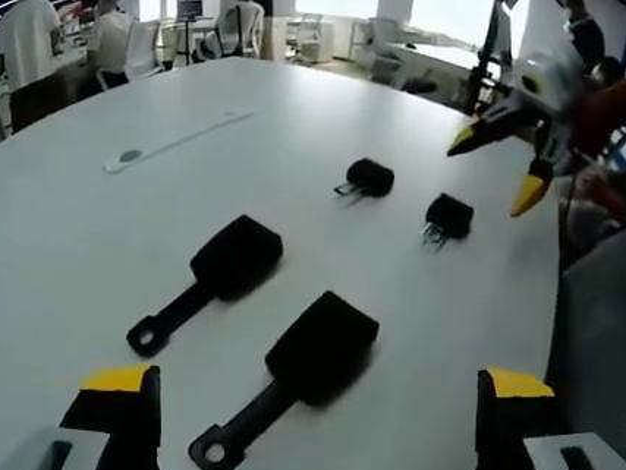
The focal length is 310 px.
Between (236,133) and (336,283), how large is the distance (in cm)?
33.1

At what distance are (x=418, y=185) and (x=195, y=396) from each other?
36.2 cm

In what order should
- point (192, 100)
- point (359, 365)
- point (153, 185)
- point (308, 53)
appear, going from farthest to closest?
point (308, 53) > point (192, 100) > point (153, 185) > point (359, 365)

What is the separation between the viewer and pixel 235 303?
248 mm

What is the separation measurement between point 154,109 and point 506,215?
68.8 centimetres

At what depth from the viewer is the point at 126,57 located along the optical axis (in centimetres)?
176.3

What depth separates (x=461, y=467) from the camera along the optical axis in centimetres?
15.2

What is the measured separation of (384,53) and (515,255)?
2.245 m

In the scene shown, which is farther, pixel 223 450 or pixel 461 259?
pixel 461 259

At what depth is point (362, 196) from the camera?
371 millimetres

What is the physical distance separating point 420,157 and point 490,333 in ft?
1.026

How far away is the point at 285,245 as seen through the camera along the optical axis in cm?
30.2

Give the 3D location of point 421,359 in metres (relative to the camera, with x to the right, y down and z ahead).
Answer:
(0.084, 0.098, 0.219)

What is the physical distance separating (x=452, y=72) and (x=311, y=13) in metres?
3.496

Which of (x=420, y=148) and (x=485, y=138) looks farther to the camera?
(x=420, y=148)

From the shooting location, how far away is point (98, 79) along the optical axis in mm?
1841

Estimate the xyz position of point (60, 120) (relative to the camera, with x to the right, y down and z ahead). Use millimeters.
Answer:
(-645, -282, 556)

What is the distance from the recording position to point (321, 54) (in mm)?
3999

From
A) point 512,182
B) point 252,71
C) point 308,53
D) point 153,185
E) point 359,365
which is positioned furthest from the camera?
point 308,53

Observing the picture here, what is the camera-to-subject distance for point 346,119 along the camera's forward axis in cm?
55.9

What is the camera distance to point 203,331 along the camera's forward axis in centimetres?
22.5

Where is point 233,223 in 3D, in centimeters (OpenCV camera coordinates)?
(-7.2, -1.0, 27.6)

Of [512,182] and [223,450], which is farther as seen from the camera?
[512,182]
